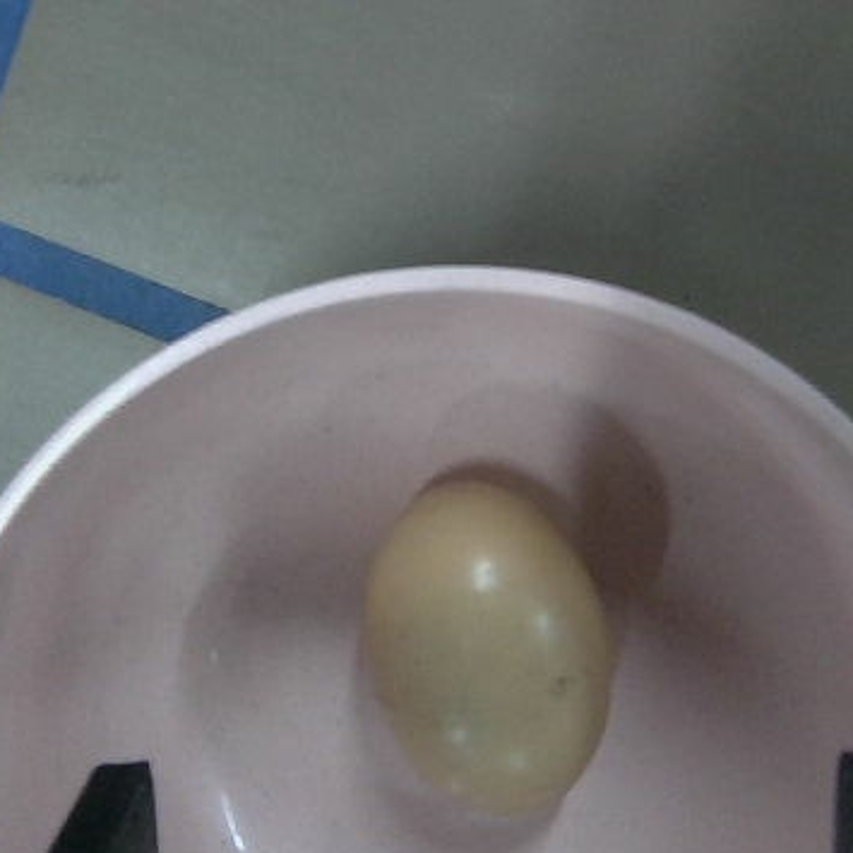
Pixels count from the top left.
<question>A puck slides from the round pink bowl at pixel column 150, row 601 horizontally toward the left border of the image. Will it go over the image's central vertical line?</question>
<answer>no</answer>
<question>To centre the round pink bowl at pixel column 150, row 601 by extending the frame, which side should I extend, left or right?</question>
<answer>left</answer>
